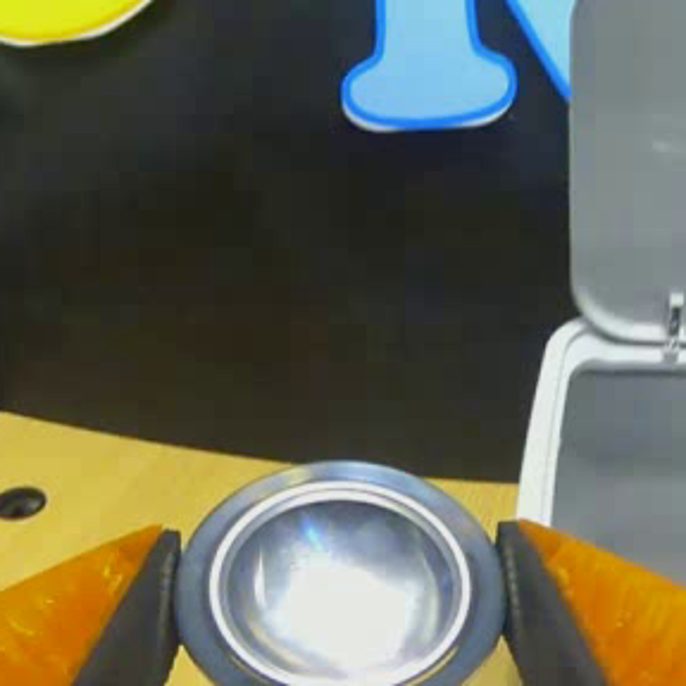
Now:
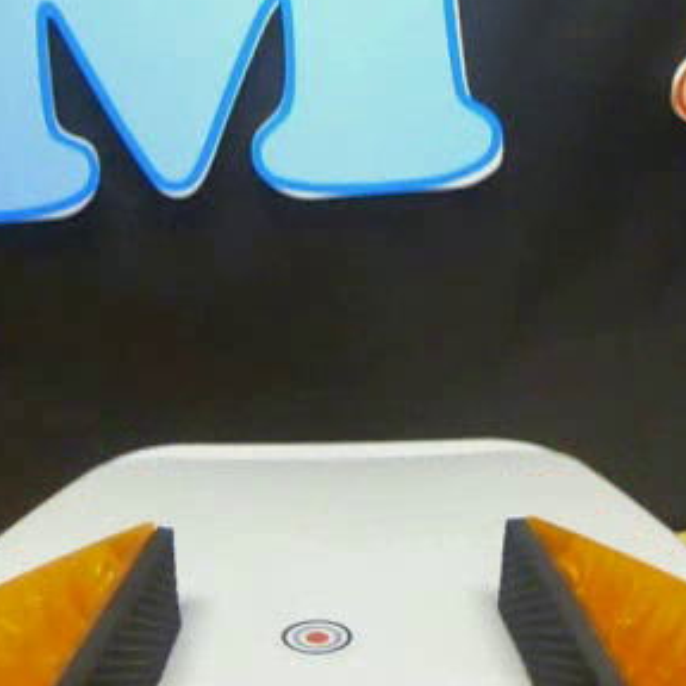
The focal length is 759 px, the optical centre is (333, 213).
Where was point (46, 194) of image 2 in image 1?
[467, 103]
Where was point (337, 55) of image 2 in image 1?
out of view
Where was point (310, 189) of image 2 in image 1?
out of view
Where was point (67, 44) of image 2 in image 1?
out of view
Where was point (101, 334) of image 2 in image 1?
[501, 241]
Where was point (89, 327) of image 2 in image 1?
[490, 234]
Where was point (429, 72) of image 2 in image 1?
out of view
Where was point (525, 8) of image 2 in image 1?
out of view
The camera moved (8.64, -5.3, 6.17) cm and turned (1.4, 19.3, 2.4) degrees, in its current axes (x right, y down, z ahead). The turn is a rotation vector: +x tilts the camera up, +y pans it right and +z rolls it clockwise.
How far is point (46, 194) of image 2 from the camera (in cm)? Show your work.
In image 1: (467, 103)
Lens distortion: too large to triangulate
Estimated depth ≈ 42.2 cm
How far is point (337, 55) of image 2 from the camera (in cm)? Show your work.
In image 1: out of view, so can't triangulate
Estimated depth ≈ 40.8 cm
